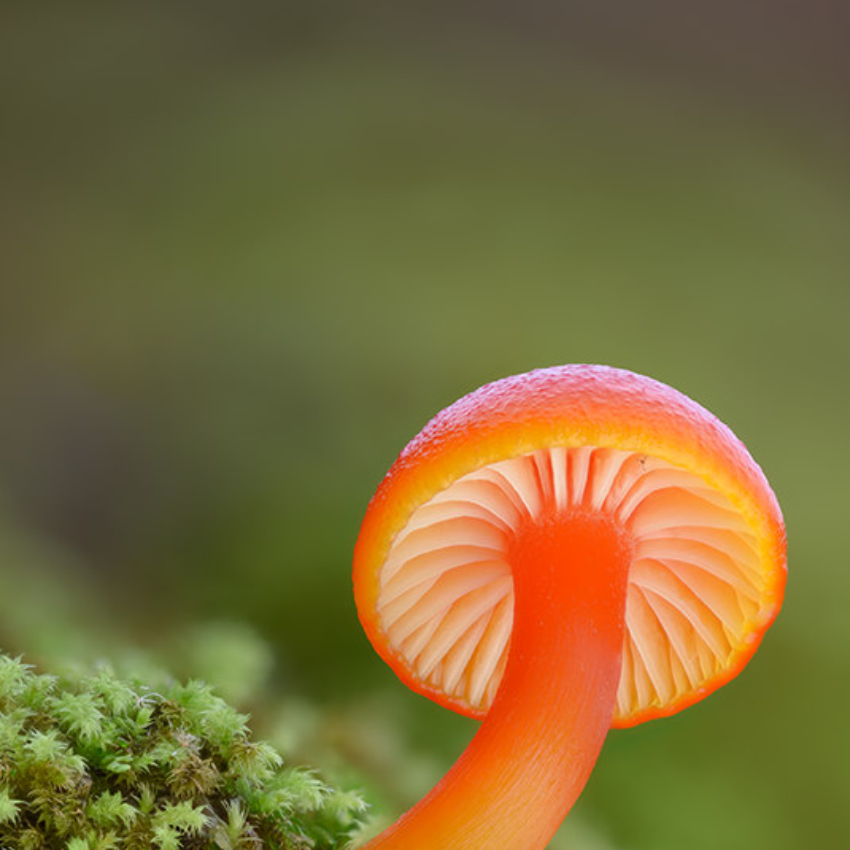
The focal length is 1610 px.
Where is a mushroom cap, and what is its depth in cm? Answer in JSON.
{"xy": [571, 471], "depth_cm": 6.3}
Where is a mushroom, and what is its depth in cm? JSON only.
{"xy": [537, 633], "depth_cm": 6.2}
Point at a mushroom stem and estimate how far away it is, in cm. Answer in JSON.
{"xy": [485, 779], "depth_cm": 6.0}
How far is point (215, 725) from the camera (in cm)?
6.2
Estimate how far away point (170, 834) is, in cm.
5.6
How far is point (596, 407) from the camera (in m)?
0.057
